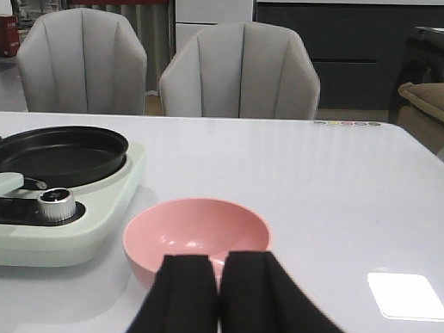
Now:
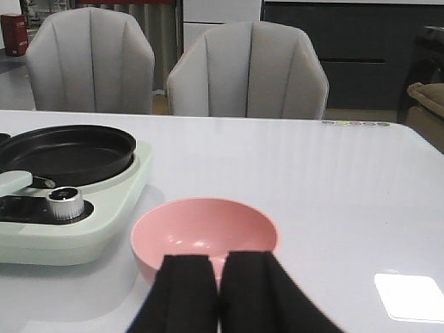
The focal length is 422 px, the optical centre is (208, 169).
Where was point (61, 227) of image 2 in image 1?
[53, 229]
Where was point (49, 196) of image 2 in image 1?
[40, 198]
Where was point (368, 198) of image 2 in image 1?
[360, 197]
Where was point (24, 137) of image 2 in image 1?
[15, 138]
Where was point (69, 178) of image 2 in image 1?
[60, 179]
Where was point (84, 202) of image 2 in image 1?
[76, 203]
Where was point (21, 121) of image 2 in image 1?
[13, 123]
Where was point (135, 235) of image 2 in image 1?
[127, 236]
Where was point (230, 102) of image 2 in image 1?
[223, 103]
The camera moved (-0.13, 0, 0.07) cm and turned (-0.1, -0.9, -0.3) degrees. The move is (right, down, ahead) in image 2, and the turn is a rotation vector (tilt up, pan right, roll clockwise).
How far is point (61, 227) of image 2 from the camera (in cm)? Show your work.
Match in image 1: (53, 229)
Lens distortion: small
With the camera's turn undone = (53, 229) rotated by (0.1, 0.9, 0.3) degrees = (60, 227)
Shift in x = 60 - 61 = -1 px, too small to triangulate
Depth by eye ~ 37.9 cm
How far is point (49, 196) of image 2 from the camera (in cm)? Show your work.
Match in image 1: (40, 198)
Lens distortion: small
With the camera's turn undone = (40, 198) rotated by (0.1, 0.9, 0.3) degrees = (48, 196)
Shift in x = 48 - 49 = -1 px, too small to triangulate
Depth by eye ~ 39.3 cm
